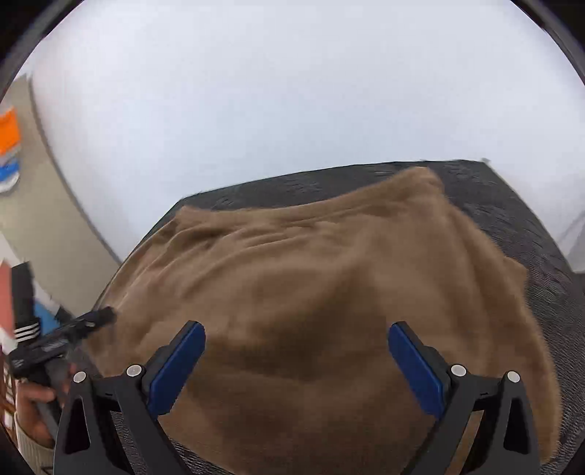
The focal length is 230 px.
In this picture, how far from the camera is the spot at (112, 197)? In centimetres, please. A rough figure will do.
60 cm

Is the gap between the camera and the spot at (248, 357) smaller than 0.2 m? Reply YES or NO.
YES

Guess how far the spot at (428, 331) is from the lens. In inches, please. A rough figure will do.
5 in

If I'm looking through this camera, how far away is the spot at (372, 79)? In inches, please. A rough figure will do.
11 in

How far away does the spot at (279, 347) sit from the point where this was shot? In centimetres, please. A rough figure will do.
14 cm

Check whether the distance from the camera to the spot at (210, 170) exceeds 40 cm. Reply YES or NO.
YES

